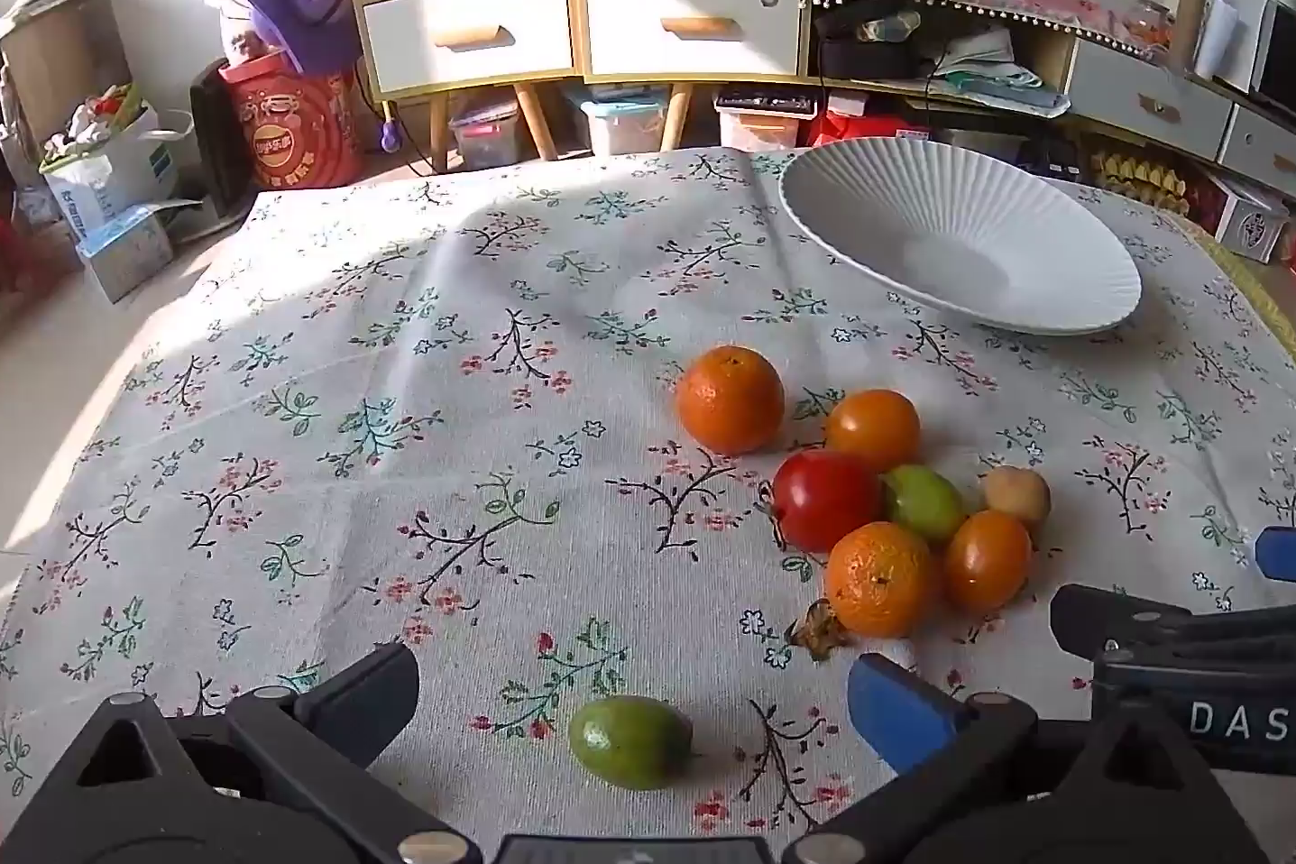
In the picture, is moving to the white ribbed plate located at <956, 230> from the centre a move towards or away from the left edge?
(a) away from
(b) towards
(a) away from

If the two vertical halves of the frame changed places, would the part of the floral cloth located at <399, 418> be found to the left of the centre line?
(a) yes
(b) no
(b) no

